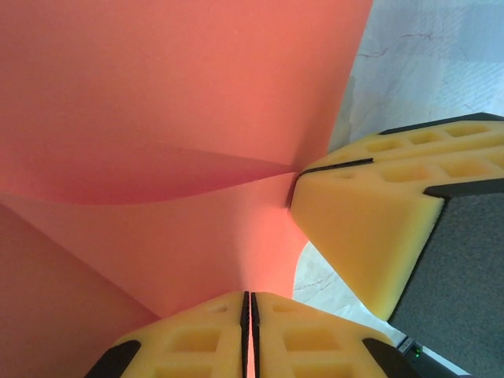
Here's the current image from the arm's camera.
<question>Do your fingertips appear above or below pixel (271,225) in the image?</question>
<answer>Below</answer>
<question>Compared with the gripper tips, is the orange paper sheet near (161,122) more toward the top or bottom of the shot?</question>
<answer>Top</answer>
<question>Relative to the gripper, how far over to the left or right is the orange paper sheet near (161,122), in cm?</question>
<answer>Left by 1.7 cm</answer>
